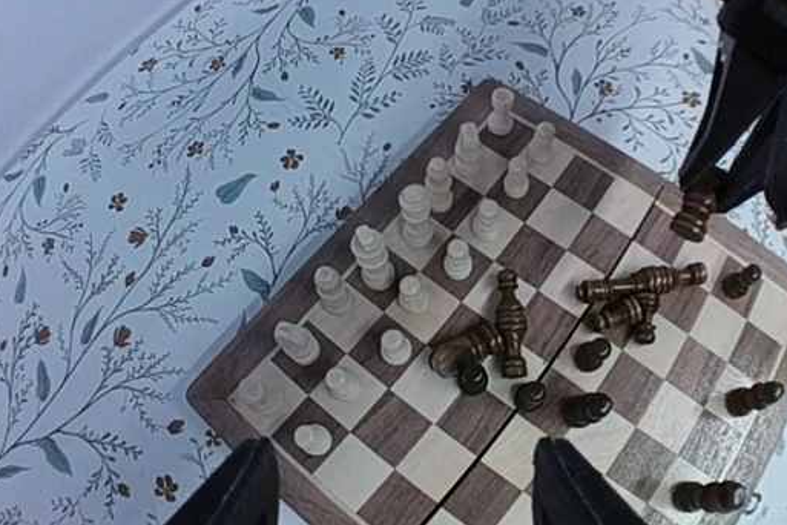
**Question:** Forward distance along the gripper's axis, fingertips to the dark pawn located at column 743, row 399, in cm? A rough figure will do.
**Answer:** ~9 cm

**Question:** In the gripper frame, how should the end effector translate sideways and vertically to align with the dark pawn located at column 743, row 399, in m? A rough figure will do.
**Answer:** 0.18 m to the right; 0.10 m down

